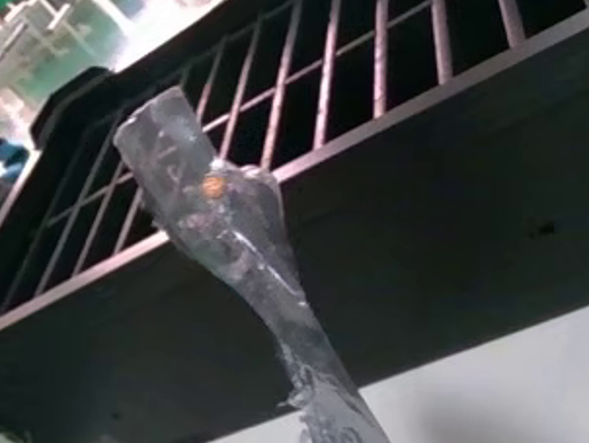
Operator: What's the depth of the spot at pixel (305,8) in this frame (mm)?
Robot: 600 millimeters
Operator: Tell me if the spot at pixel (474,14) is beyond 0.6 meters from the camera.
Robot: No
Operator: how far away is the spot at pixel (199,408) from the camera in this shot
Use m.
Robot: 0.48 meters
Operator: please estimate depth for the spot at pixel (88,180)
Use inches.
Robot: 25 inches
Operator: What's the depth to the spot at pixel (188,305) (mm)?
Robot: 417 millimeters
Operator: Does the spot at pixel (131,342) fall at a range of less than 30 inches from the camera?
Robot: Yes
